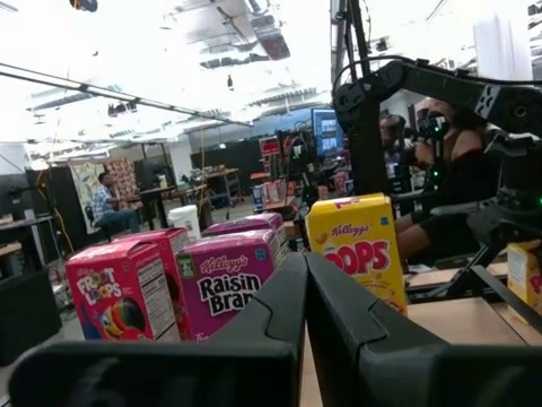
**Question:** Which of the two, the point at (167, 94) or the point at (37, 304), is further from the camera?
**Answer:** point at (167, 94)

**Question:** Which one is more distant from the lens: the point at (203, 75) or the point at (363, 253)?
**Answer:** point at (203, 75)

**Question:** How far does the camera sit from the point at (192, 100)? [centimetres]
**Answer:** 531

**Question:** how far the point at (203, 75) from the point at (368, 317)
[centimetres]
**Answer:** 557

**Question:** So how far is the point at (37, 304) from the point at (357, 263)? [centimetres]
**Answer:** 348

**Question:** What depth does the camera see the point at (357, 263) at? [centimetres]
**Answer:** 32

**Question:** i need the depth for the point at (368, 317)
[centimetres]
**Answer:** 7

**Question:** How far apart, point to point, are the point at (167, 94) and the point at (363, 253)? [centimetres]
**Answer:** 545

